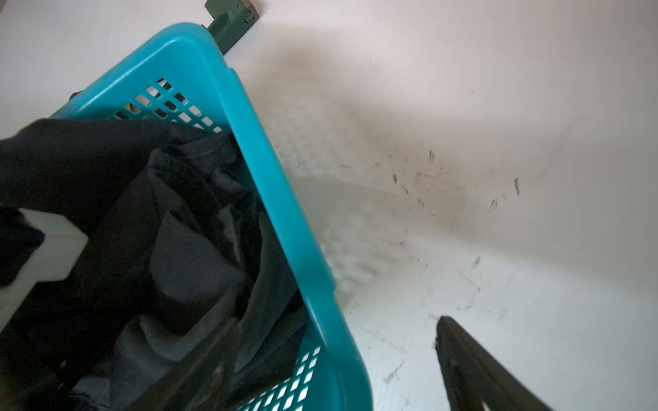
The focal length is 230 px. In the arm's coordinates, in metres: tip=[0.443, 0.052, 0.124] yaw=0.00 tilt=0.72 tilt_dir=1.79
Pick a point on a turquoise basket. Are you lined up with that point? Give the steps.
Turquoise basket: at (174, 82)
Going straight down, the gripper lands at: (334, 327)
Gap right in the image ≈ -0.124 m
Gap up in the image ≈ 0.149 m
Image right, in the arm's axes = (cos(yaw), sin(yaw)) = (cos(0.00), sin(0.00)) = (1.000, 0.000)
Image up, in the arm's axes = (-sin(yaw), cos(yaw)) = (0.000, 1.000)
Move = gap right × image right + gap up × image up = -0.124 × (1.000, 0.000) + 0.149 × (0.000, 1.000) = (-0.124, 0.149) m
Target = tip + move = (0.443, 0.052) + (-0.124, 0.149) = (0.319, 0.201) m
Length of the move = √((-0.124)² + 0.149²) = 0.194 m
Lined up (within 0.02 m)? 0.194 ≥ 0.02, so no
